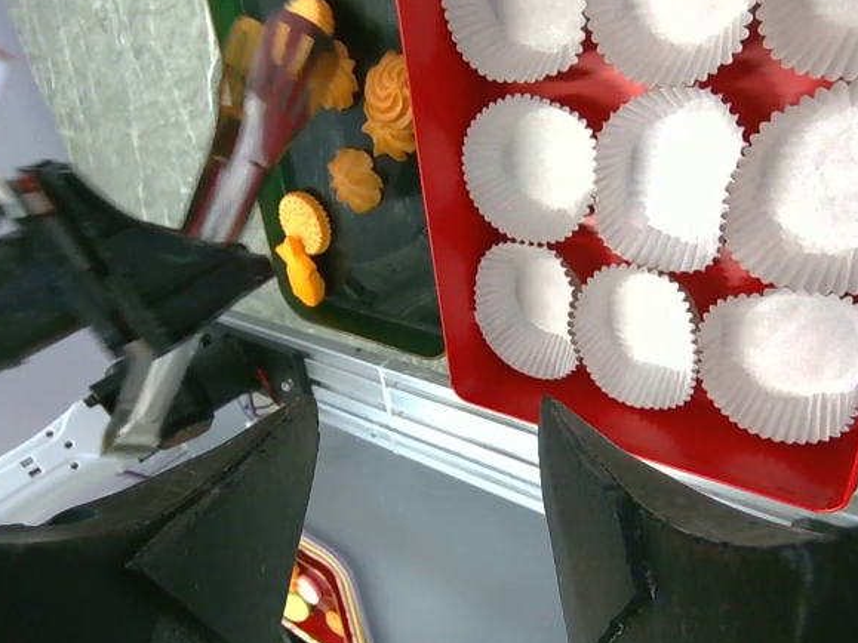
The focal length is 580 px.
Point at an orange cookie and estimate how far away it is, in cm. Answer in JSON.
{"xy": [356, 182], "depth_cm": 38.3}
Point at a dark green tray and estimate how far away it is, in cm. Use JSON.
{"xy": [377, 268], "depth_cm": 42.6}
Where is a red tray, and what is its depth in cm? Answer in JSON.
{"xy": [814, 476], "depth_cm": 24.9}
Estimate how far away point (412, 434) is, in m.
0.497
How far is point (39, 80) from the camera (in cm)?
64.0
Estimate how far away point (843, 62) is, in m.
0.199
